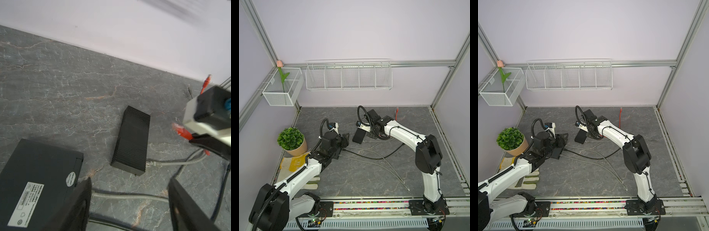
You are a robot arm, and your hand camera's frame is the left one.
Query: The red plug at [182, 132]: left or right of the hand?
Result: right
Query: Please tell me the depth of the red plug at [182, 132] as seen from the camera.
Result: 0.224 meters
